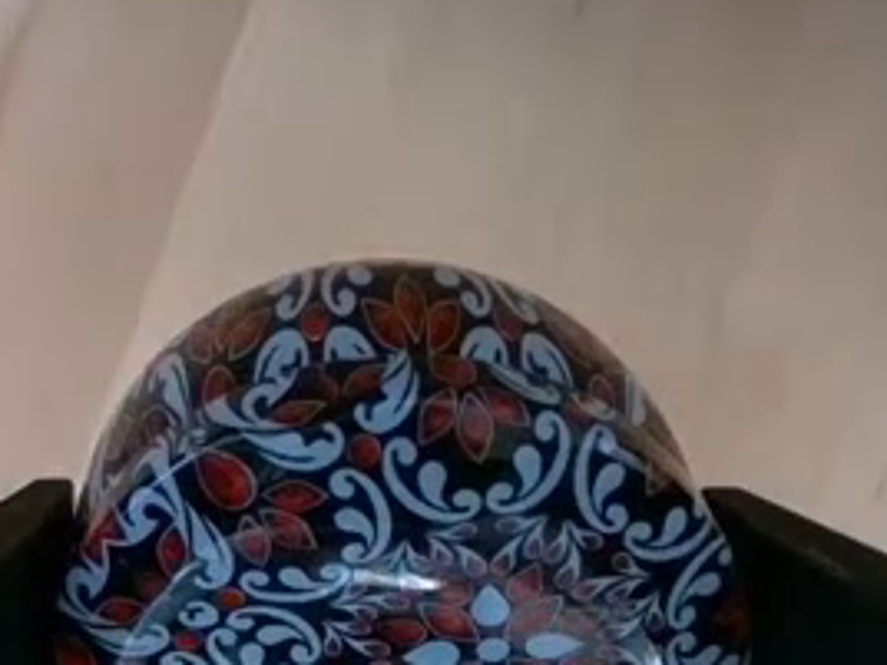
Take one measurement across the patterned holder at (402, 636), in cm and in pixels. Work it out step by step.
Physical span: about 5.7 cm
Opposite edges: (64, 588), (736, 588)
Span in the image = 736 - 64 = 672 px
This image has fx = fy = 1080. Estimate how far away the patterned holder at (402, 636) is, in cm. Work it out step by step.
Distance = focal length * physical span / span in the image = 1080 * 5.7 / 672 = 9.2 cm
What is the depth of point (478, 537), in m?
0.09
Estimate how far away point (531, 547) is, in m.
0.09
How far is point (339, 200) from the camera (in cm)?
26.8
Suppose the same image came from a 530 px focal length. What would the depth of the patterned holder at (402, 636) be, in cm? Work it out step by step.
Distance = focal length * physical span / span in the image = 530 * 5.7 / 672 = 4.5 cm
